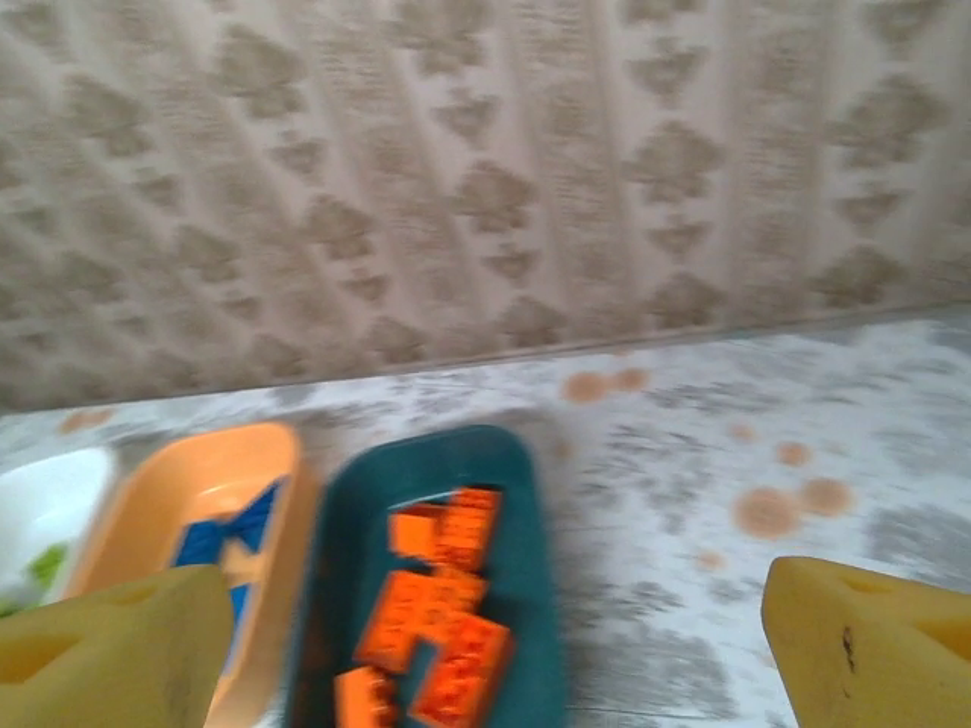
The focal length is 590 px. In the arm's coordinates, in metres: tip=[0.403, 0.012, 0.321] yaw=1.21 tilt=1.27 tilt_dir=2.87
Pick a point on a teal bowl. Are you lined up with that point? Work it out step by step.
Teal bowl: at (342, 531)
Where the gripper would land if lowered straight down: below the image
Offset right in the image ≈ -0.188 m
Offset up in the image ≈ 0.196 m
Image right, in the arm's axes = (cos(yaw), sin(yaw)) = (cos(1.21), sin(1.21)) = (0.353, 0.936)
Image up, in the arm's axes = (-sin(yaw), cos(yaw)) = (-0.936, 0.353)
Move = offset right × image right + offset up × image up = -0.188 × (0.353, 0.936) + 0.196 × (-0.936, 0.353) = (-0.250, -0.107) m
Target = tip + move = (0.403, 0.012) + (-0.250, -0.107) = (0.153, -0.095) m
Distance to move = √((-0.250)² + (-0.107)²) = 0.272 m
Lined up (within 0.02 m)? 0.272 ≥ 0.02, so no
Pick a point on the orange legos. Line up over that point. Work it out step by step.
Orange legos: at (442, 608)
Where the gripper would land if lowered straight down: below the image
Offset right in the image ≈ -0.110 m
Offset up in the image ≈ 0.132 m
Image right, in the arm's axes = (cos(yaw), sin(yaw)) = (cos(1.21), sin(1.21)) = (0.353, 0.936)
Image up, in the arm's axes = (-sin(yaw), cos(yaw)) = (-0.936, 0.353)
Move = offset right × image right + offset up × image up = -0.110 × (0.353, 0.936) + 0.132 × (-0.936, 0.353) = (-0.162, -0.056) m
Target = tip + move = (0.403, 0.012) + (-0.162, -0.056) = (0.241, -0.044) m
Distance to move = √((-0.162)² + (-0.056)²) = 0.171 m
Lined up to begin with (within 0.02 m)? 0.171 ≥ 0.02, so no
